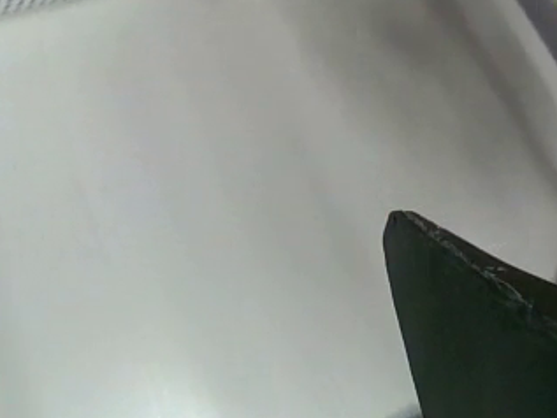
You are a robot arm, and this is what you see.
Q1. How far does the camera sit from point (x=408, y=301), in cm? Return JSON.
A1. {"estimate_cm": 14.3}

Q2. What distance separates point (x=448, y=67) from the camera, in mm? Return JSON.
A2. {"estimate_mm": 755}

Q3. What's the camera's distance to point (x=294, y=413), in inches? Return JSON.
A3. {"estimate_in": 20.7}

